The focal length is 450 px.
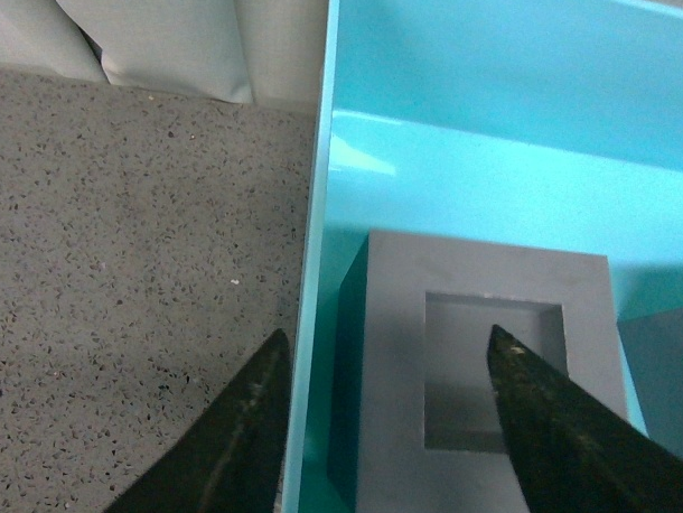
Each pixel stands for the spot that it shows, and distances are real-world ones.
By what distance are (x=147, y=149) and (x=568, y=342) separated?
0.223 meters

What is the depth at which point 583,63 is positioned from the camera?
224 millimetres

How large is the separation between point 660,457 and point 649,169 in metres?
0.310

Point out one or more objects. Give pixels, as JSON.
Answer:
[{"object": "square-recess cube", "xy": [486, 380]}]

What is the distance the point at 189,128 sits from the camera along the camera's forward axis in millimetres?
253

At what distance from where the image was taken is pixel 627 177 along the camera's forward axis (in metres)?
0.301

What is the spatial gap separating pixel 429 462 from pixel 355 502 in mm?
25

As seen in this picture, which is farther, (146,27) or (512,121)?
(512,121)

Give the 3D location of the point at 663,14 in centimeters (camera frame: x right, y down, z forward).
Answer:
(14.4, -10.8, 20.0)

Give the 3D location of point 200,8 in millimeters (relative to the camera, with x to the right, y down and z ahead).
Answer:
(-63, -111, 200)

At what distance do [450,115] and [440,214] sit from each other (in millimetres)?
60

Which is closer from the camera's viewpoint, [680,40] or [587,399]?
[587,399]

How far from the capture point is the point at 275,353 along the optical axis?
0.089 metres

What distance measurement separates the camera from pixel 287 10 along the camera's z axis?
0.218m

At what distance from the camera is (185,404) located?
20.1cm

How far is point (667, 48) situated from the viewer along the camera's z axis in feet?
0.706

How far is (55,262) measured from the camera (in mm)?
212

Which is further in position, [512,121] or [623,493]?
[512,121]
